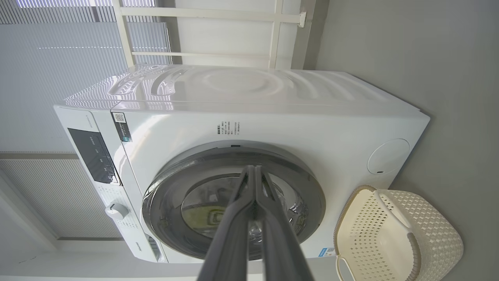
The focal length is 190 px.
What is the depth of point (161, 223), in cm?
46.3
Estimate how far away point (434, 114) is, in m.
0.412
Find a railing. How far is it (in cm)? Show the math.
Position in the image: (278, 18)
Endpoints: (119, 34), (278, 34)
Apparent size = 278 − 119 = 159 px
Real size ≈ 81.4 cm
Depth = focal length × real size ÷ apparent size = 190 × 81.4 ÷ 159 = 97.3 cm
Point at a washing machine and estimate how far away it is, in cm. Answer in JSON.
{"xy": [170, 125], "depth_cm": 37.3}
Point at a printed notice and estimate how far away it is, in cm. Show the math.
Position in the image: (227, 127)
Endpoints: (217, 128), (239, 128)
Apparent size = 239 − 217 = 22 px
Real size ≈ 4.5 cm
Depth = focal length × real size ÷ apparent size = 190 × 4.5 ÷ 22 = 38.9 cm
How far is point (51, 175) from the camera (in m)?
1.360
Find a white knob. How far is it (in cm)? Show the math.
Position in the image: (117, 211)
Endpoints: (107, 206), (125, 216)
Apparent size = √((125 − 107)² + (216 − 206)²) = 21 px
Real size ≈ 5.4 cm
Depth = focal length × real size ÷ apparent size = 190 × 5.4 ÷ 21 = 48.9 cm
